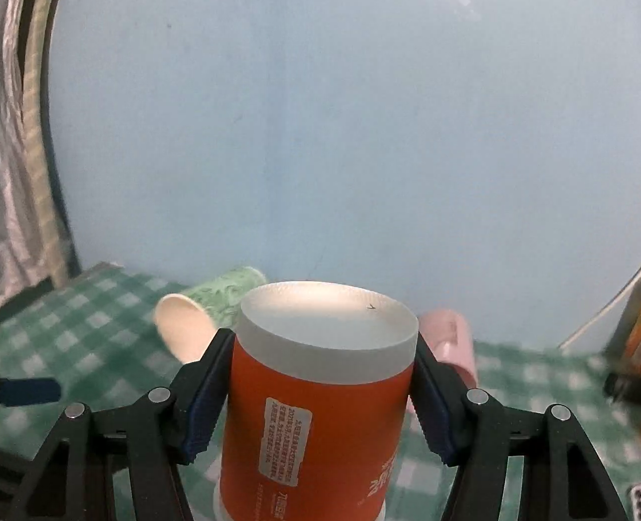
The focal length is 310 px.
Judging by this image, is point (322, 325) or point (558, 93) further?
point (558, 93)

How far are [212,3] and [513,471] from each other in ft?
1.99

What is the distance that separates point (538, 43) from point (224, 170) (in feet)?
1.34

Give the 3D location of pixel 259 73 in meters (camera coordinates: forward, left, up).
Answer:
(0.302, 0.071, 0.215)

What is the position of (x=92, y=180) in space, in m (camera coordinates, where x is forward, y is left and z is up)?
(0.439, 0.420, 0.146)

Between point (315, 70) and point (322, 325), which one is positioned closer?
point (322, 325)

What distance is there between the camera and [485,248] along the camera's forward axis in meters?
0.31

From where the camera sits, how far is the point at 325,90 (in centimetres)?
29.4

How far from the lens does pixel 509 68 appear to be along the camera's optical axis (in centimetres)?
22.8

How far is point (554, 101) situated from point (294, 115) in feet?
0.97

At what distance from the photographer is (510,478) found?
0.582 feet

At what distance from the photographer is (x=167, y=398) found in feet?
0.24

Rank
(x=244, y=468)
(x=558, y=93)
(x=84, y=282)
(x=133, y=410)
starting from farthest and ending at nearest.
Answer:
1. (x=84, y=282)
2. (x=558, y=93)
3. (x=244, y=468)
4. (x=133, y=410)

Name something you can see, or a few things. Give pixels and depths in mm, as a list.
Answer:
- orange cup (317, 441): 78 mm

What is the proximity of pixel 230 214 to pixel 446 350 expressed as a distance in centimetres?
30.1

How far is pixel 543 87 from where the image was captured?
22.3 cm

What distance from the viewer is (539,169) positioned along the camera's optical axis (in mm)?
261

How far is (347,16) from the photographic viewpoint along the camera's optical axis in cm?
25.2
